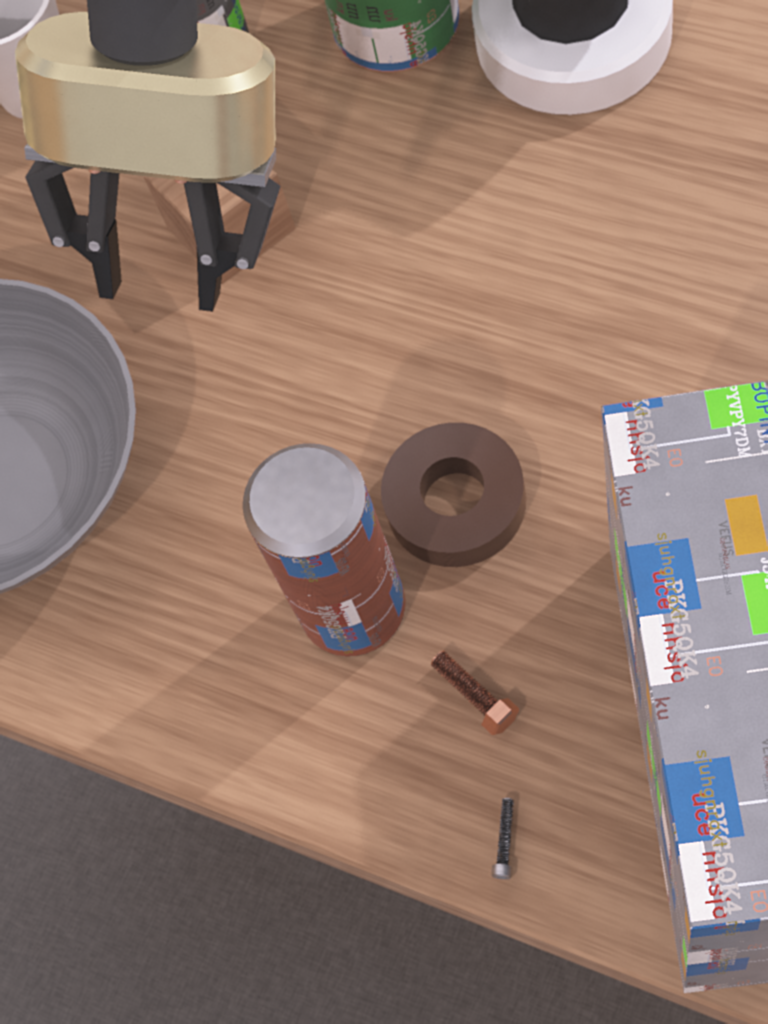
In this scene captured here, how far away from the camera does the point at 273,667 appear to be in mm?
818

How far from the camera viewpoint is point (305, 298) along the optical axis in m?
0.903

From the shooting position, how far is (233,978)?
5.317 ft

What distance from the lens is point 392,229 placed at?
913mm

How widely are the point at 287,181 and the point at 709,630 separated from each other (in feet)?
1.377

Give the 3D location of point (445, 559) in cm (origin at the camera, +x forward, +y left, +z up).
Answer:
(81.7, -3.0, -2.3)

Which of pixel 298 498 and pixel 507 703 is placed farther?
pixel 507 703

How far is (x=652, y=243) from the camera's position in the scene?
88.5 centimetres

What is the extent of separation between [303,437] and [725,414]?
0.875 feet

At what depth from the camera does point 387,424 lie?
34.01 inches

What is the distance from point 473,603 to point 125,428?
0.195m

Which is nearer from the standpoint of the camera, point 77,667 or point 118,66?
point 118,66

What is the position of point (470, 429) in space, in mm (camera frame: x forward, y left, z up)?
(834, -43, 41)

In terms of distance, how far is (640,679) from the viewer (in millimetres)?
694

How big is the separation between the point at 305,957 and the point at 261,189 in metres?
1.112

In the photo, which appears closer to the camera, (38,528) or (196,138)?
(196,138)

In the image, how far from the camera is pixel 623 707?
0.784 metres

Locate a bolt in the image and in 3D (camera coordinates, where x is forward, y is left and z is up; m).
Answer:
(504, 842), at (0.759, -0.055, -0.150)
